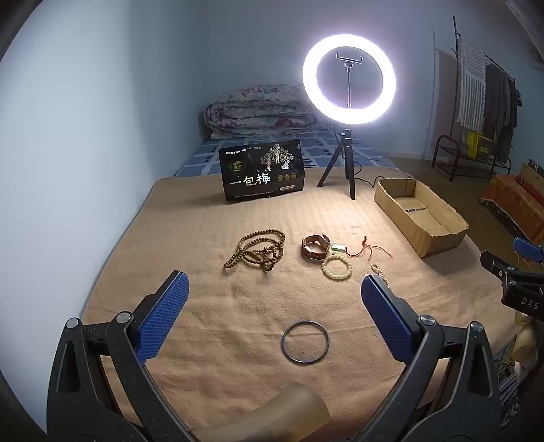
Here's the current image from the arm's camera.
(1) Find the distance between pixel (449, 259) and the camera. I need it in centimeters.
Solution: Around 35.5 centimeters
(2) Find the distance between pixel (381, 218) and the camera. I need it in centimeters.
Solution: Around 49.8 centimeters
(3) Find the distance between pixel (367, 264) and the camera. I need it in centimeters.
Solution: Around 38.0 centimeters
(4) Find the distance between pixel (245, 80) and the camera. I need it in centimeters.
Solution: Around 141.9 centimeters
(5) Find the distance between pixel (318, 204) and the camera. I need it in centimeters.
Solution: Around 56.7 centimeters
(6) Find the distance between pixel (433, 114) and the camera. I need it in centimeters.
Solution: Around 158.0 centimeters
